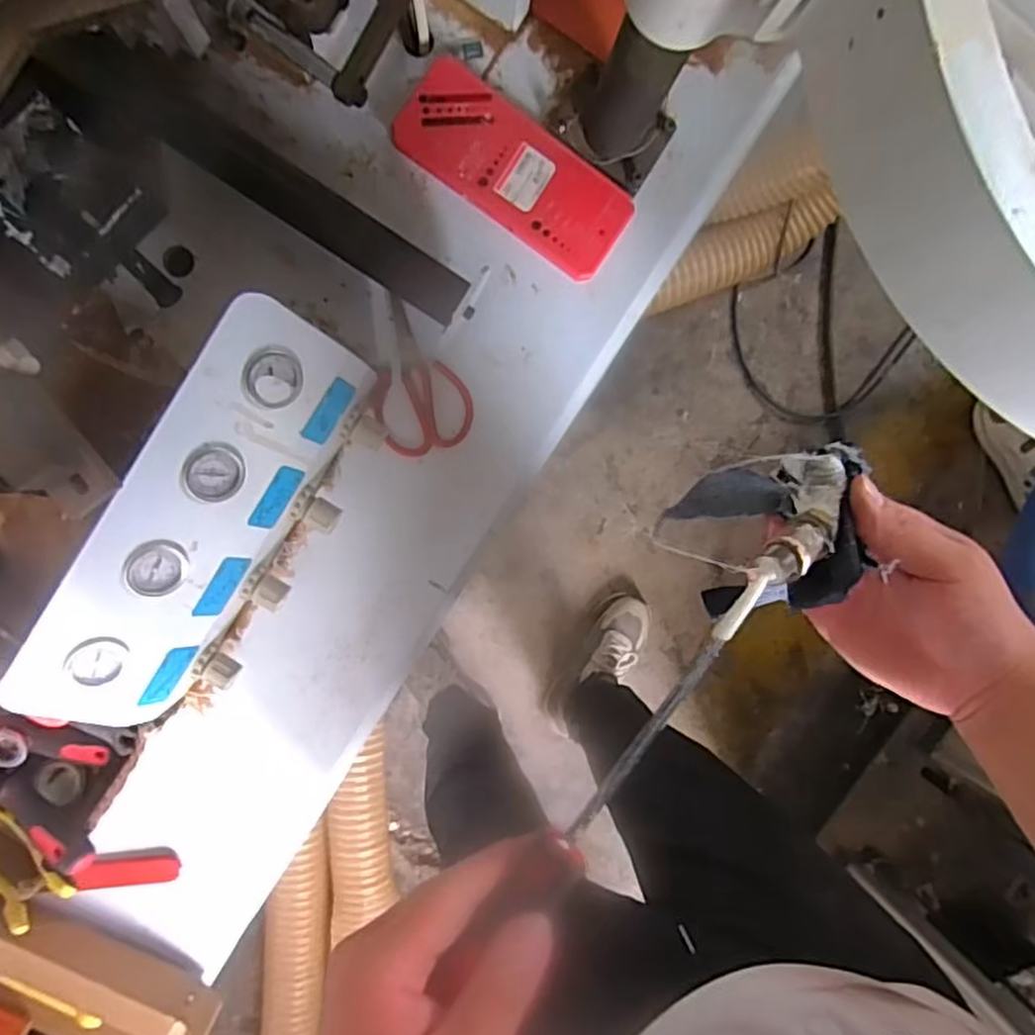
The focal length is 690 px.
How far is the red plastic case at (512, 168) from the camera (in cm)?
67.0
